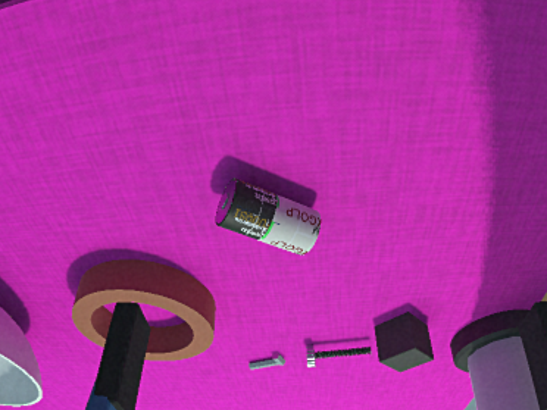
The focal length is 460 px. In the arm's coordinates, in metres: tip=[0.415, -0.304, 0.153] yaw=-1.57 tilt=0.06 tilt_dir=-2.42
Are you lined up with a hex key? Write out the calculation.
Hex key: pixel (266, 362)
Where the gripper would land: (315, 77)
Gap right in the picture ≈ -0.036 m
Gap up in the picture ≈ -0.275 m
Picture right, in the arm's axes = (cos(yaw), sin(yaw)) = (cos(-1.57), sin(-1.57)) = (0.001, -1.000)
Picture up, in the arm's axes = (-sin(yaw), cos(yaw)) = (1.000, 0.001)
Move = gap right × picture right + gap up × picture up = -0.036 × (0.001, -1.000) + (-0.275) × (1.000, 0.001) = (-0.275, 0.036) m
Target = tip + move = (0.415, -0.304) + (-0.275, 0.036) = (0.140, -0.268) m
Distance to move = √((-0.275)² + 0.036²) = 0.277 m
Lined up (within 0.02 m)? 0.277 ≥ 0.02, so no
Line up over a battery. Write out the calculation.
Battery: pixel (268, 218)
Where the gripper would land: (315, 77)
Gap right in the picture ≈ -0.023 m
Gap up in the picture ≈ -0.067 m
Picture right, in the arm's axes = (cos(yaw), sin(yaw)) = (cos(-1.57), sin(-1.57)) = (0.001, -1.000)
Picture up, in the arm's axes = (-sin(yaw), cos(yaw)) = (1.000, 0.001)
Move = gap right × picture right + gap up × picture up = -0.023 × (0.001, -1.000) + (-0.067) × (1.000, 0.001) = (-0.067, 0.023) m
Target = tip + move = (0.415, -0.304) + (-0.067, 0.023) = (0.348, -0.281) m
Distance to move = √((-0.067)² + 0.023²) = 0.071 m
Lined up before moving (within 0.02 m)? 0.071 ≥ 0.02, so no
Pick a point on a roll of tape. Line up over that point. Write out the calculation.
Roll of tape: pixel (147, 290)
Where the gripper would land: (315, 77)
Gap right in the picture ≈ -0.102 m
Gap up in the picture ≈ -0.130 m
Picture right, in the arm's axes = (cos(yaw), sin(yaw)) = (cos(-1.57), sin(-1.57)) = (0.001, -1.000)
Picture up, in the arm's axes = (-sin(yaw), cos(yaw)) = (1.000, 0.001)
Move = gap right × picture right + gap up × picture up = -0.102 × (0.001, -1.000) + (-0.130) × (1.000, 0.001) = (-0.130, 0.102) m
Target = tip + move = (0.415, -0.304) + (-0.130, 0.102) = (0.285, -0.202) m
Distance to move = √((-0.130)² + 0.102²) = 0.165 m
Lined up before moving (within 0.02 m)? 0.165 ≥ 0.02, so no
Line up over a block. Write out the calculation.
Block: pixel (403, 343)
Where the gripper would land: (315, 77)
Gap right in the picture ≈ 0.072 m
Gap up in the picture ≈ -0.207 m
Picture right, in the arm's axes = (cos(yaw), sin(yaw)) = (cos(-1.57), sin(-1.57)) = (0.001, -1.000)
Picture up, in the arm's axes = (-sin(yaw), cos(yaw)) = (1.000, 0.001)
Move = gap right × picture right + gap up × picture up = 0.072 × (0.001, -1.000) + (-0.207) × (1.000, 0.001) = (-0.207, -0.072) m
Target = tip + move = (0.415, -0.304) + (-0.207, -0.072) = (0.208, -0.376) m
Distance to move = √((-0.207)² + (-0.072)²) = 0.219 m
Lined up before moving (within 0.02 m)? 0.219 ≥ 0.02, so no
